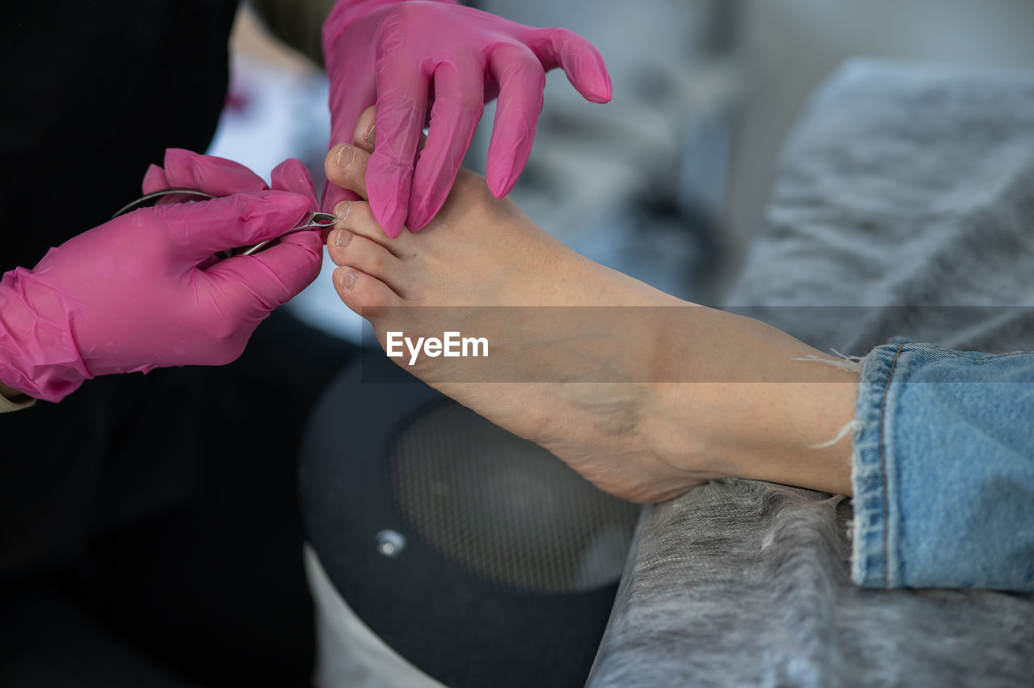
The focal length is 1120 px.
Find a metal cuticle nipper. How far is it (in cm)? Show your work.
Pixel: (229, 253)
Opposite edges: (120, 207), (329, 228)
Size in the image = √((329 − 120)² + (228 − 207)²) = 210 px
Real size ≈ 10.0 cm
Depth = focal length × real size / size in the image = 1120 × 10.0 / 210 = 53.3 cm
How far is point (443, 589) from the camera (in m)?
0.56
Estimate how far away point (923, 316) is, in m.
0.61
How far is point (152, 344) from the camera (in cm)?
50.2
